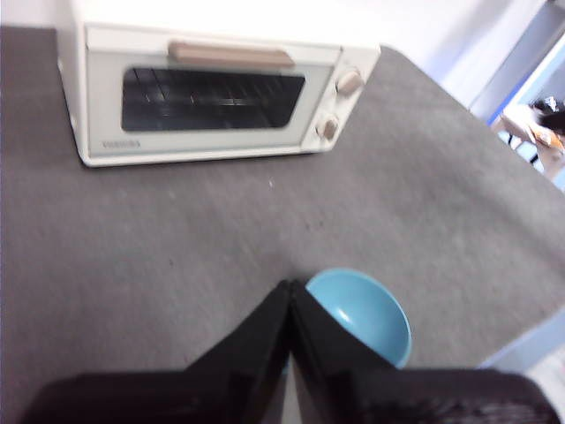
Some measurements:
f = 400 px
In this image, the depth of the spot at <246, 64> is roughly 41.8 cm.
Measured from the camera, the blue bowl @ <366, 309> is 46.3 cm away.
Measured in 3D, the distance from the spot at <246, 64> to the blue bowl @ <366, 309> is 30.1 cm.
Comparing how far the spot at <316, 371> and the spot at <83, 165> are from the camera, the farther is the spot at <83, 165>.
